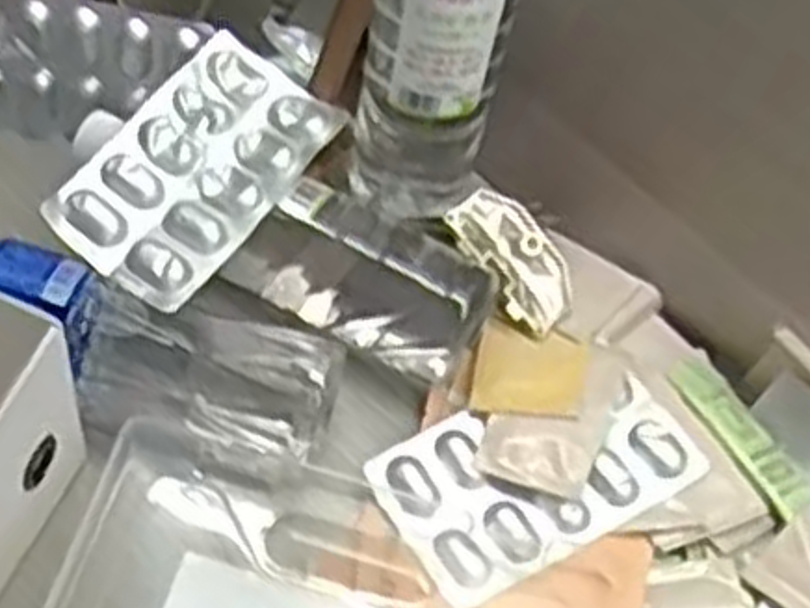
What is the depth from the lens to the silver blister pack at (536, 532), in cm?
57.8
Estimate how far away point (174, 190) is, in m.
0.592
